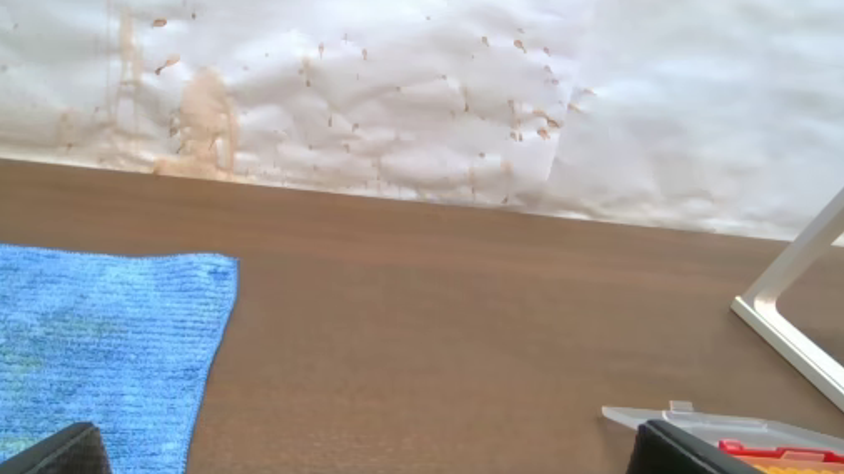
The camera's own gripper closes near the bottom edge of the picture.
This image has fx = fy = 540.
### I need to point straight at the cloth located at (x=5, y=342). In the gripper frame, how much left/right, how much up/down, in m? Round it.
0.24 metres left, then 0.13 metres down.

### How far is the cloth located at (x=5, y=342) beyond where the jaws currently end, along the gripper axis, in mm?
195 millimetres.

